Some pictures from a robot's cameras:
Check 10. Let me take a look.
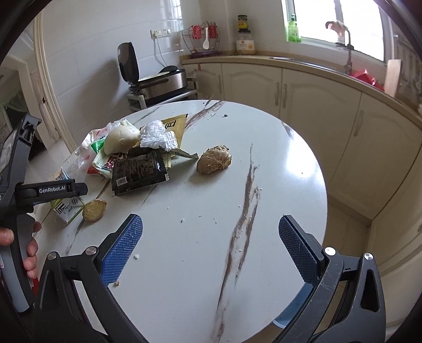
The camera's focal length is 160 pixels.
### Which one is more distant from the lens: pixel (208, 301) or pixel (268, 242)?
Pixel (268, 242)

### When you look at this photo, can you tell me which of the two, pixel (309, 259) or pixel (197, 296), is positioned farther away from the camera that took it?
Pixel (197, 296)

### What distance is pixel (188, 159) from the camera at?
23.1 cm

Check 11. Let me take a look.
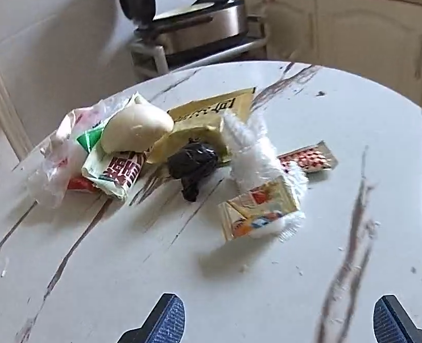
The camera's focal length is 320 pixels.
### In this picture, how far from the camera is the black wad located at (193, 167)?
23.1 cm

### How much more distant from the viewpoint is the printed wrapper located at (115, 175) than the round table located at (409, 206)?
8.0 cm

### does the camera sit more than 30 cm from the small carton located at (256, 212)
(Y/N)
N

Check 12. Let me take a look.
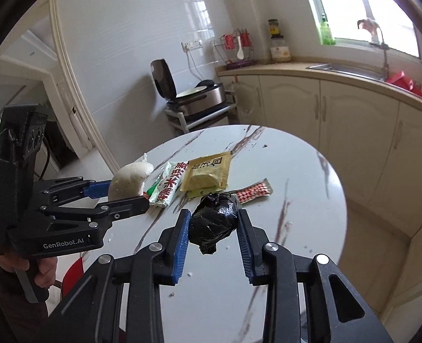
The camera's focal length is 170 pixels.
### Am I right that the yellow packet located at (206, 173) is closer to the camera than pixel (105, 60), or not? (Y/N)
Y

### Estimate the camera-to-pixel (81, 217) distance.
10.4 cm

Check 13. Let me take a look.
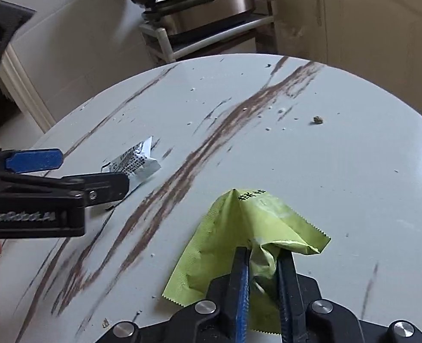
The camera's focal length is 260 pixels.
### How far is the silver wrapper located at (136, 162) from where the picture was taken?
19.2 cm

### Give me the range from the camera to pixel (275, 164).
17.0 cm

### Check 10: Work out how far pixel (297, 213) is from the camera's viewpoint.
14.3 cm

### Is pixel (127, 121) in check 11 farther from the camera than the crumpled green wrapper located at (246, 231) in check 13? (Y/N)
Y

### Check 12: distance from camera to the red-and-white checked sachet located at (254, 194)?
26.5 cm

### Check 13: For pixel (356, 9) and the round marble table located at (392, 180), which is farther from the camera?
Pixel (356, 9)

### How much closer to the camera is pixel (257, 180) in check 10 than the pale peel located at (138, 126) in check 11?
8.4 cm

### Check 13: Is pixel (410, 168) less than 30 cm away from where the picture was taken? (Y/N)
Y

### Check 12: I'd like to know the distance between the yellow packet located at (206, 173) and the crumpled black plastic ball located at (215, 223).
19.0 cm

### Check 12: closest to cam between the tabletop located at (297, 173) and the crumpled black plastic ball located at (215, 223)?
The crumpled black plastic ball

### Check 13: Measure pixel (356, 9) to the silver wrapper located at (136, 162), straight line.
77.2 cm

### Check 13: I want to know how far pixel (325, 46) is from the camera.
78.6 cm

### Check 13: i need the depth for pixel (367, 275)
10.3 cm

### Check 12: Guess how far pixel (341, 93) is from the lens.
54.5 cm

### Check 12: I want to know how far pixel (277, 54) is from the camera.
102.1 cm

